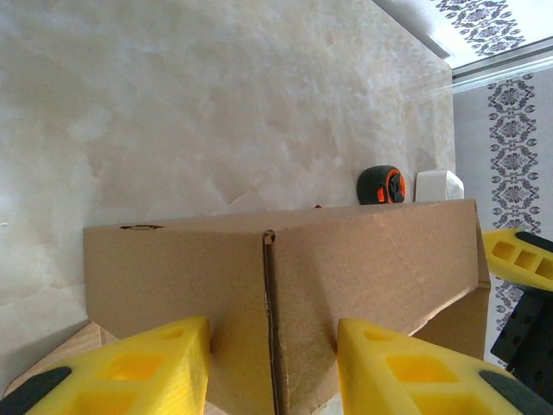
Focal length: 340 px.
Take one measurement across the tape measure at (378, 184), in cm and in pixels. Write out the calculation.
Actual span ≈ 5.6 cm
Endpoints: (356, 186), (404, 183)
Apparent span = √((404 − 356)² + (186 − 183)²) = 48 px
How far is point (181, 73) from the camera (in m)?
0.236
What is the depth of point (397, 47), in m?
0.466
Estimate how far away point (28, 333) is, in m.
0.170
